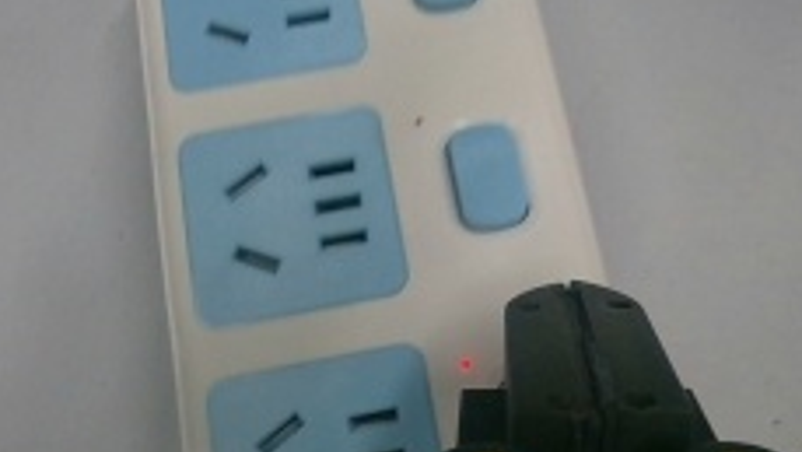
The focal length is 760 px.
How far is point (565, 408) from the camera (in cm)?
7.9
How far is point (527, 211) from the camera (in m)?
0.126
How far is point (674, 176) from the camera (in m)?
0.159
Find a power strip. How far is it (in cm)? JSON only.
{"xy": [369, 194], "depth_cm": 12.7}
